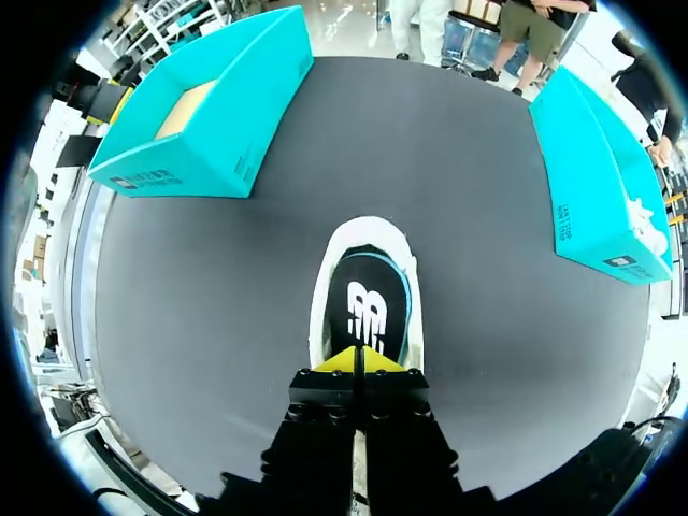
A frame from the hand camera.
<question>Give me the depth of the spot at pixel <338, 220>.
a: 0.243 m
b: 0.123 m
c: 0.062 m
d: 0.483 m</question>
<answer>a</answer>
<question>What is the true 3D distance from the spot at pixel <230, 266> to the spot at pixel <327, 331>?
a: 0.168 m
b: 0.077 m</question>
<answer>a</answer>
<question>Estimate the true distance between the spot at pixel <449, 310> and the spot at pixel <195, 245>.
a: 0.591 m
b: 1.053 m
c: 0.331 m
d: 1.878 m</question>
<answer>c</answer>
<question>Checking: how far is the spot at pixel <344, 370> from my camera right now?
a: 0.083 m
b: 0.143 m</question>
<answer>a</answer>
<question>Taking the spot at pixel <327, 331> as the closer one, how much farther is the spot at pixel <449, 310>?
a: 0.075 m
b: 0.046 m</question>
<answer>a</answer>
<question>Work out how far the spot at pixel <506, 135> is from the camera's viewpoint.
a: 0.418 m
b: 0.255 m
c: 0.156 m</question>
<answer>b</answer>
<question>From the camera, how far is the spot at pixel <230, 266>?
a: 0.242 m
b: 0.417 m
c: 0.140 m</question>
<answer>a</answer>
